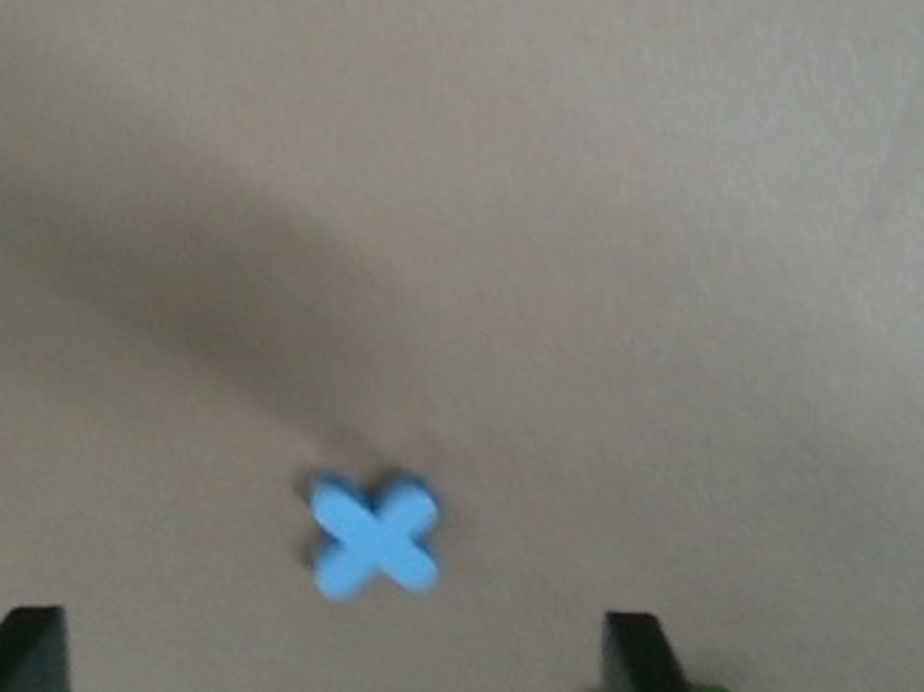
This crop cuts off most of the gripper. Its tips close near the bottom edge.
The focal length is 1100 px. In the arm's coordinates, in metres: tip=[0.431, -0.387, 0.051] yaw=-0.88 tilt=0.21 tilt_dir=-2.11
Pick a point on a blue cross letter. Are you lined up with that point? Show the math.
Blue cross letter: pixel (374, 535)
Where the gripper would land: (329, 508)
Gap right in the image ≈ 0.009 m
Gap up in the image ≈ -0.006 m
Image right, in the arm's axes = (cos(yaw), sin(yaw)) = (cos(-0.88), sin(-0.88)) = (0.637, -0.771)
Image up, in the arm's axes = (-sin(yaw), cos(yaw)) = (0.771, 0.637)
Move = gap right × image right + gap up × image up = 0.009 × (0.637, -0.771) + (-0.006) × (0.771, 0.637) = (0.001, -0.011) m
Goal = tip + move = (0.431, -0.387) + (0.001, -0.011) = (0.432, -0.398) m
Distance to move = √(0.001² + (-0.011)²) = 0.011 m
Lined up (within 0.02 m)? 0.011 < 0.02, so yes
